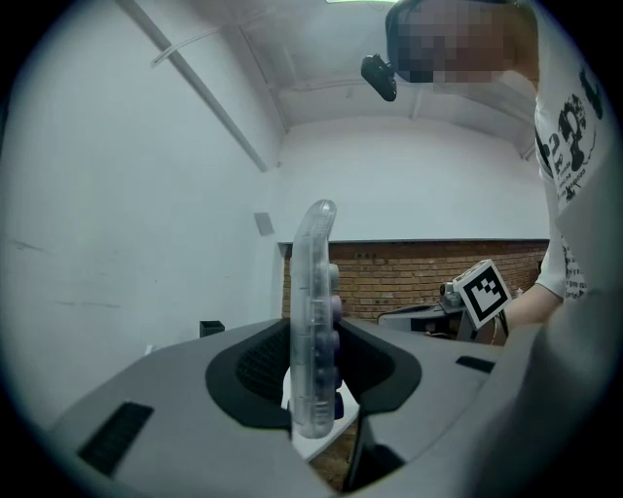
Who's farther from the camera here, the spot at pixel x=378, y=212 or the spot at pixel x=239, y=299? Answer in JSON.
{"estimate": "spot at pixel x=378, y=212"}
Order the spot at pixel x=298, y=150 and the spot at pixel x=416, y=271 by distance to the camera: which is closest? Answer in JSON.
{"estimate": "spot at pixel x=416, y=271"}
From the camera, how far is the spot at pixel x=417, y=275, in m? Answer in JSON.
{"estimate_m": 1.24}
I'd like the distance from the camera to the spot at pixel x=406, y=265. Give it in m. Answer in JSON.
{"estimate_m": 1.29}
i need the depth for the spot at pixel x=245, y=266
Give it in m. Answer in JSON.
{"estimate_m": 1.23}
